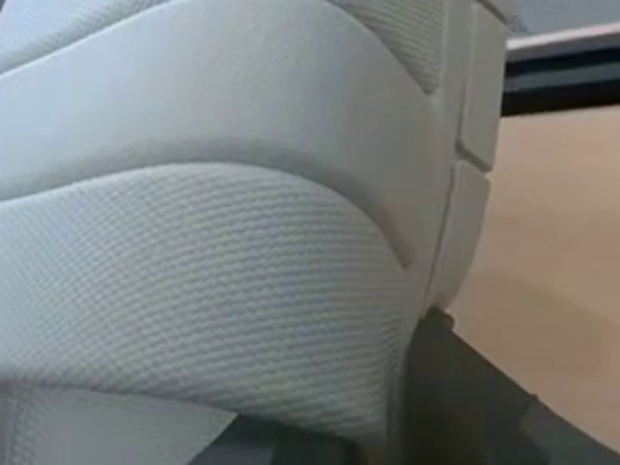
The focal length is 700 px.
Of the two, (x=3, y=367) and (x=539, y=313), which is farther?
(x=539, y=313)

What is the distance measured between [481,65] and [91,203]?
0.222 ft

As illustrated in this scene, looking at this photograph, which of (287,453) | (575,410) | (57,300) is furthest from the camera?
(575,410)

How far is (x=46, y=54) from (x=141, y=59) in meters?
0.021

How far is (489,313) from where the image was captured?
0.168m

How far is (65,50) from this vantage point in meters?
0.102

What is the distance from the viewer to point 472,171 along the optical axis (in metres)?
0.115

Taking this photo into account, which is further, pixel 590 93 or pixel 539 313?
pixel 590 93

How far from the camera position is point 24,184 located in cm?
9.5

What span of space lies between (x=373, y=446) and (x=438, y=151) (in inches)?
1.72

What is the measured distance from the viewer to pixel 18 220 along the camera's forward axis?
0.092m

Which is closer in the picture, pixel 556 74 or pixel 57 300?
pixel 57 300

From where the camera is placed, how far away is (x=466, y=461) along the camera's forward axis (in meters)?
0.071

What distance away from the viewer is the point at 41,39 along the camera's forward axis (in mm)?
106

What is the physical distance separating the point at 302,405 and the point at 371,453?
1.7 cm

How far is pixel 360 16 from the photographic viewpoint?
0.318 feet

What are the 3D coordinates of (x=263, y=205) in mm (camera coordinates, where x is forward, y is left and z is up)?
(83, 6, 3)

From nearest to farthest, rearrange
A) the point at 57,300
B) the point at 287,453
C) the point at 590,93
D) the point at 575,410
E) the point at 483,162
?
the point at 287,453 → the point at 57,300 → the point at 483,162 → the point at 575,410 → the point at 590,93

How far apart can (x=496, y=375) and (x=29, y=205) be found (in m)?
0.063

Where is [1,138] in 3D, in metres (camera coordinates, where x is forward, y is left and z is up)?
(0.102, 0.045, 0.014)

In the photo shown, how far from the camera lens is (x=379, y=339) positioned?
8.7cm

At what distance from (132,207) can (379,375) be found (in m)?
0.037

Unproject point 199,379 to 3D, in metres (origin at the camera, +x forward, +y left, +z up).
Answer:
(0.078, 0.012, -0.016)
